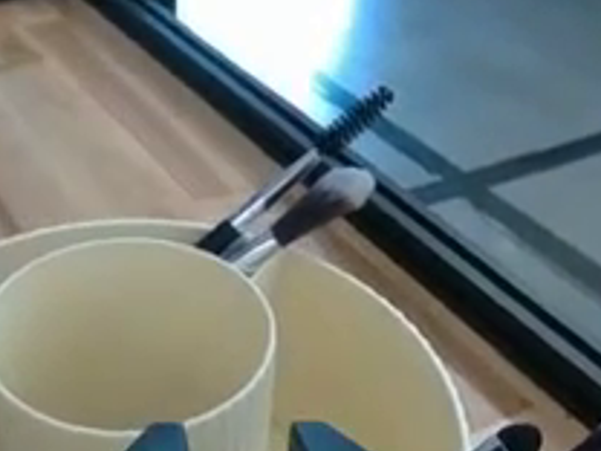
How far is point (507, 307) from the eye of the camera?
0.373 meters

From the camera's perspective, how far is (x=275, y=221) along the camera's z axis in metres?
0.252

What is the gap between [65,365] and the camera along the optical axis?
0.699 ft

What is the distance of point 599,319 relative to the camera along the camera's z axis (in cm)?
176.8

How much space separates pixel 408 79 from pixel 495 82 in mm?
220

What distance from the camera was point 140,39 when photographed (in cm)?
57.8

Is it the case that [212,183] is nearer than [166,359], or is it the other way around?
[166,359]

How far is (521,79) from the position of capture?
2.559 m

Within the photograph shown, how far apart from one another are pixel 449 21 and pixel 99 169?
2.508 metres

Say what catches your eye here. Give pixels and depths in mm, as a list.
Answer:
- cream cup-like holder (117, 348): 219 mm

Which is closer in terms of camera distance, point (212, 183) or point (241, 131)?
point (212, 183)

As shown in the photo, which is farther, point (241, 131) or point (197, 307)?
point (241, 131)

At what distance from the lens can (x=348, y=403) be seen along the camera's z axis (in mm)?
243

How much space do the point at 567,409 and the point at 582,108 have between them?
7.263ft

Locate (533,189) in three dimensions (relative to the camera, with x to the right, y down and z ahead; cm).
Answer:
(48.8, -7.3, 211.8)

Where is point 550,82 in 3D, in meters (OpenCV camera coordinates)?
(0.625, -0.359, 2.554)

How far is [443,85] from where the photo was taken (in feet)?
8.197

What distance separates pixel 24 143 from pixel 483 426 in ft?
0.891
